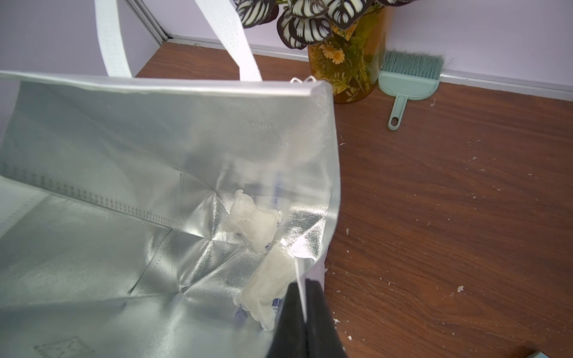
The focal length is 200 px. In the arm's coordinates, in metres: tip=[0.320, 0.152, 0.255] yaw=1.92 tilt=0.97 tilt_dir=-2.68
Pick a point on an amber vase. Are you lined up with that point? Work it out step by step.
Amber vase: pixel (345, 58)
Spot straight below the gripper: (322, 297)
Error right in the picture: about 0.063 m
Error up in the picture: about 0.341 m
Picture right, in the arm's axes = (cos(yaw), sin(yaw)) = (cos(1.92), sin(1.92)) = (-0.342, 0.940)
Picture up, in the arm's axes = (-sin(yaw), cos(yaw)) = (-0.940, -0.342)
Move = error right * picture right + error up * picture up = 0.063 * (-0.342, 0.940) + 0.341 * (-0.940, -0.342) = (-0.342, -0.057) m
Target = tip + move = (0.320, 0.152) + (-0.342, -0.057) = (-0.022, 0.095) m
Distance to move = sqrt((-0.342)^2 + (-0.057)^2) = 0.347 m
Lined up (within 0.02 m)? 0.347 >= 0.02, so no
